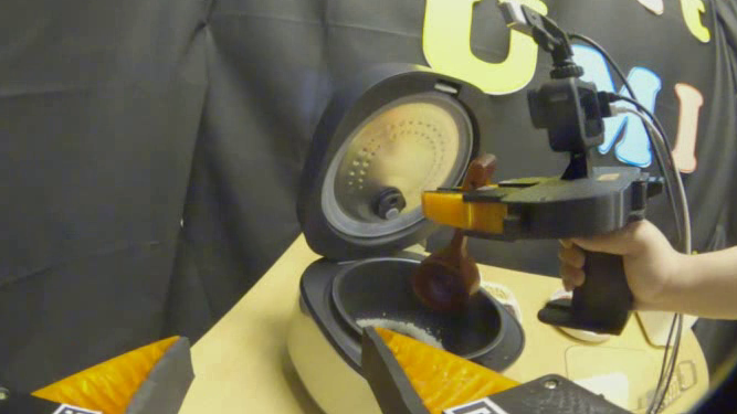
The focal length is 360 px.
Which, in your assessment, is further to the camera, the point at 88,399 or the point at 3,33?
the point at 3,33

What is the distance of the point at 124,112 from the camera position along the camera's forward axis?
23.09 inches

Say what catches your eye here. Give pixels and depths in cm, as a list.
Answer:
- spoon (448, 273): 38.9 cm
- open cooker (385, 315): 49.9 cm

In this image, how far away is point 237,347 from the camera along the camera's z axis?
454mm

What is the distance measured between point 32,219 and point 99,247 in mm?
200

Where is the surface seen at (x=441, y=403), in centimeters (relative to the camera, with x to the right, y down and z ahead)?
(2.8, 7.1, 9.5)

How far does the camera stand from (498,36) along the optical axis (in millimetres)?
780

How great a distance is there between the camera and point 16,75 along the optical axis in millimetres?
312

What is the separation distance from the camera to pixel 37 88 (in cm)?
36.8

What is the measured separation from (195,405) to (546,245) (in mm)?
966

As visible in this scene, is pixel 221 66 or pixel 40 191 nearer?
pixel 40 191

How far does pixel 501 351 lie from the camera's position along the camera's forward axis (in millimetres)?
344

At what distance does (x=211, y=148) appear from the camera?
0.874m

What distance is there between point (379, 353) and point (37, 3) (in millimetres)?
705

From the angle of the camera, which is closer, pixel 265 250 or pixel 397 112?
pixel 397 112

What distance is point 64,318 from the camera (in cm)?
54.2

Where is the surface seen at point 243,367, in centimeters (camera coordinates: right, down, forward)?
(-15.5, 25.8, 42.2)

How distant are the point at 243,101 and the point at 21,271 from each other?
71.3 cm
